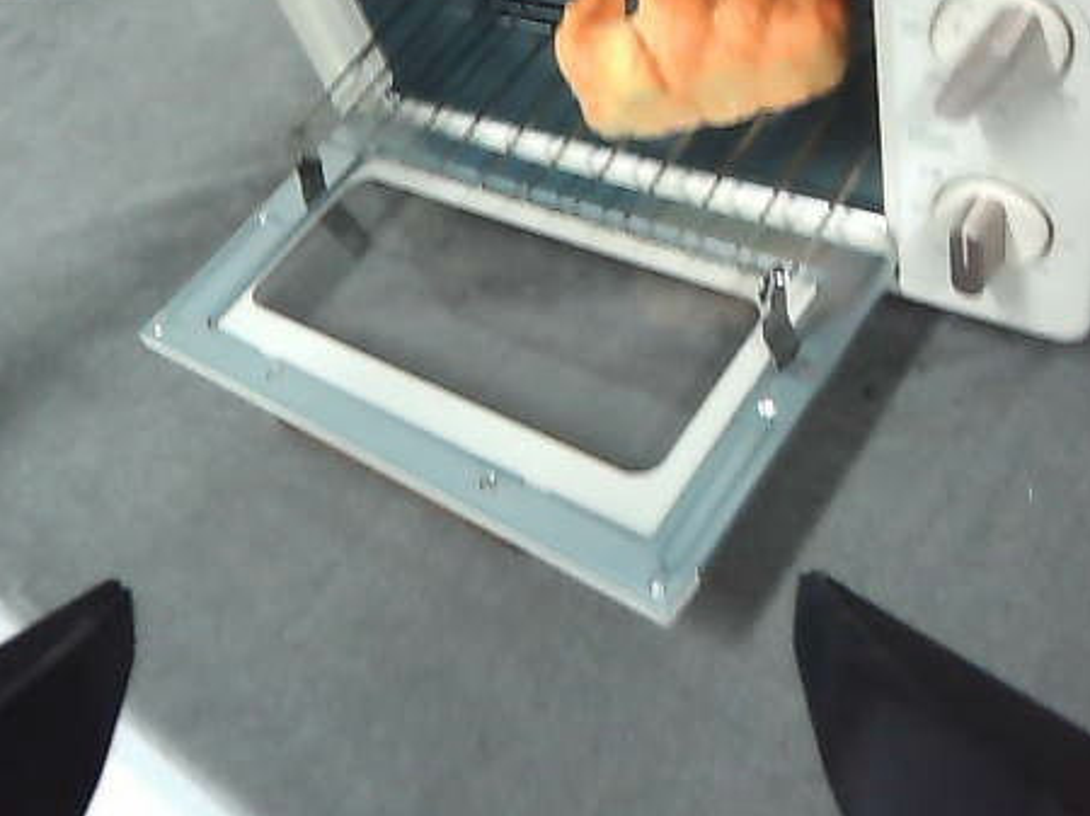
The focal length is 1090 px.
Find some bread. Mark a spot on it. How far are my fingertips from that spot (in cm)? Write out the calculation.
Where the fingertips would meet: pixel (471, 612), depth ≈ 12.3 cm
Bread: pixel (742, 39), depth ≈ 38.9 cm
Ahead = object depth - fingertip depth = 38.9 - 12.3 = 26.6 cm
Right of the fingertips ≈ 9.8 cm
Down from the fingertips ≈ -14.0 cm
Straight-line distance = √(ahead² + right² + down²) = √(26.6² + 9.8² + (-14.0)²) = 31.6 cm
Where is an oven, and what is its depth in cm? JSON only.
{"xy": [565, 328], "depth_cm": 48.9}
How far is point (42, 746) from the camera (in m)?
0.100
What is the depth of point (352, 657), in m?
0.423
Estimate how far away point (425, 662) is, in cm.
41.1
